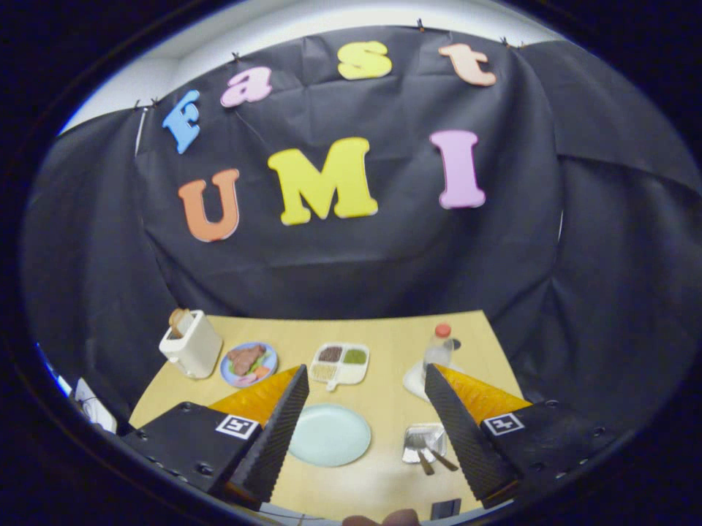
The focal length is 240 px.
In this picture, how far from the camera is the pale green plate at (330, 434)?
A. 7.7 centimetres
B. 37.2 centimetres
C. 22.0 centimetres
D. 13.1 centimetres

B

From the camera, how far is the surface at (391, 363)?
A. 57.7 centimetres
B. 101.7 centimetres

A

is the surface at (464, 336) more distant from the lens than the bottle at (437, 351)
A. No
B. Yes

B

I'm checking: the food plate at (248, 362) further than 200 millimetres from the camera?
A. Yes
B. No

A

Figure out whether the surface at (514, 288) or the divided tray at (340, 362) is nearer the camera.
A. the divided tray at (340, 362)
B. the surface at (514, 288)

A

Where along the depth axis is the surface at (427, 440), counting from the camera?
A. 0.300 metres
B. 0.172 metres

A

